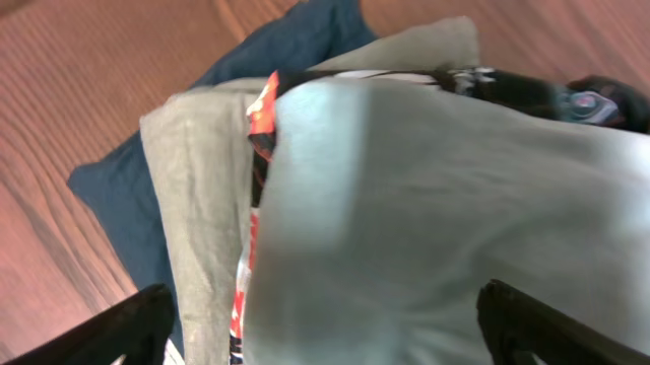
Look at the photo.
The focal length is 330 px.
lens-to-point at (141, 274) distance	221 mm
closer to camera (the point at (502, 305) vs the point at (513, 50))	the point at (502, 305)
depth to the point at (105, 40)	242 mm
